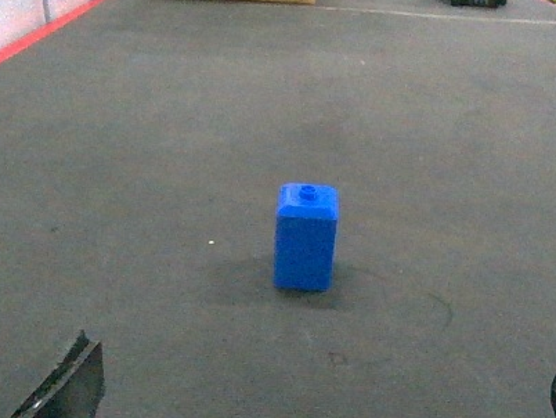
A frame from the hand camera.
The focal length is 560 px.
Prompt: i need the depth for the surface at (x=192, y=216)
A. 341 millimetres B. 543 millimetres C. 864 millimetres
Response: B.

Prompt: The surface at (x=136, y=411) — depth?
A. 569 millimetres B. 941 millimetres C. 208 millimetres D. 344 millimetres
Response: D.

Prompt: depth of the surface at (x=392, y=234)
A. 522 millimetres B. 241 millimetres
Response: A.

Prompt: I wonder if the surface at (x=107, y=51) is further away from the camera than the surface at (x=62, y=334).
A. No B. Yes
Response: B.

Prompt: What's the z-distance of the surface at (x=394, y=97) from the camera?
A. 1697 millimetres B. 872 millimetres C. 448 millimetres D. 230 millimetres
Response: B.

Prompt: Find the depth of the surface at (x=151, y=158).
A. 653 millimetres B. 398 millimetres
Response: A.

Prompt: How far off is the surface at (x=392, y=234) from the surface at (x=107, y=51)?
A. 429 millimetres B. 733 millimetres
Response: B.

